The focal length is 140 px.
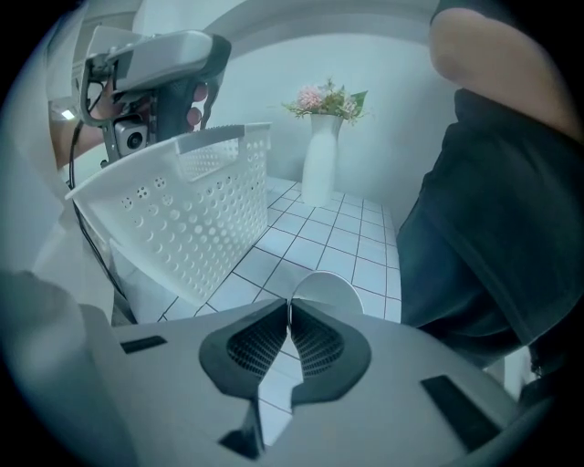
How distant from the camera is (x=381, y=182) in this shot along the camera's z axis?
0.470 meters

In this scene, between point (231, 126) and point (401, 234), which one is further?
point (401, 234)

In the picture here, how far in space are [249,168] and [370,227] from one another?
34.4 cm

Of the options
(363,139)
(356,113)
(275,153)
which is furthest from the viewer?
(275,153)

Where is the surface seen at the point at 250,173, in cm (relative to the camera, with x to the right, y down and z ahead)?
(-6.0, -8.7, 19.0)

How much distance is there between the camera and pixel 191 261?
5.59 inches

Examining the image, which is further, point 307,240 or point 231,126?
point 307,240

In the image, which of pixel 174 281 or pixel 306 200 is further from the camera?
pixel 306 200

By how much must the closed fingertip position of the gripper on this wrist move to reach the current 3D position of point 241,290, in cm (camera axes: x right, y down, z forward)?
(-7.6, 4.5, 10.6)

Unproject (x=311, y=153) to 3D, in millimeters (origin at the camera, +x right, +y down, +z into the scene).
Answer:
(52, -201, 322)

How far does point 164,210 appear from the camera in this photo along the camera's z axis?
9.5cm

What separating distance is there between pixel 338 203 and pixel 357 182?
186 mm

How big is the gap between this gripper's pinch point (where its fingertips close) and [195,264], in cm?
12.2

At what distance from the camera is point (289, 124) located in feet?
1.657

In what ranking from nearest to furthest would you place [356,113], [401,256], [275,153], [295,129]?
[356,113], [401,256], [295,129], [275,153]

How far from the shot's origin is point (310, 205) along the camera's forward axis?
41.6cm

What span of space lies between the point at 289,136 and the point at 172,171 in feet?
1.957

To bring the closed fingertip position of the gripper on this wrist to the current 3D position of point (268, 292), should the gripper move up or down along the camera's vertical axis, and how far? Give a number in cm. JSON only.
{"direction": "down", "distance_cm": 4.7}

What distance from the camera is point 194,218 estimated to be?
0.131 meters

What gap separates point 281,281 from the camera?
9.12 inches

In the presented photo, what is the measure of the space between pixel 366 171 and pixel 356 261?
39.8 centimetres

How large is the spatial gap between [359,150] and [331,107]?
29.8cm

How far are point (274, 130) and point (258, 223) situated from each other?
0.535 m

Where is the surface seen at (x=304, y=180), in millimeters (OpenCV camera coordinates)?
(38, -152, 385)

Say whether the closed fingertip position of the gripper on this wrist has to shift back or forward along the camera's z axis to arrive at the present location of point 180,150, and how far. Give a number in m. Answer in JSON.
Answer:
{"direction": "back", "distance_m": 0.026}

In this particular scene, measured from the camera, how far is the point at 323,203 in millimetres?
409

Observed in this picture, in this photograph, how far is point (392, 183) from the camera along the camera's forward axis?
448mm
